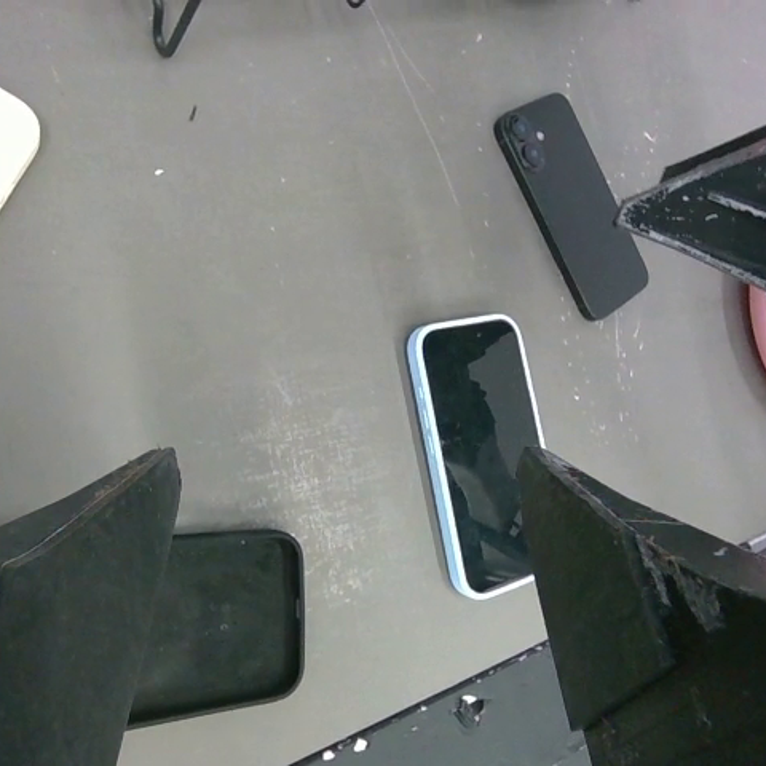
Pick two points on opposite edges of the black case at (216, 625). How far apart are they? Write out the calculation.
Real span ≈ 7.8 cm
Opposite edges: (216, 532), (216, 710)
Span in the image = 710 − 532 = 178 px
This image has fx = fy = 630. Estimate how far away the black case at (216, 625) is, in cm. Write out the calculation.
Distance = focal length × real span / span in the image = 630 × 7.8 / 178 = 27.6 cm
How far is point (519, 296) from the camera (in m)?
0.39
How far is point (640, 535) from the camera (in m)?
0.09
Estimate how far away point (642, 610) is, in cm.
8.5
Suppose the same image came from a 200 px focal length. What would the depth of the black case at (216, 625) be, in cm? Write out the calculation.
Distance = focal length × real span / span in the image = 200 × 7.8 / 178 = 8.8 cm
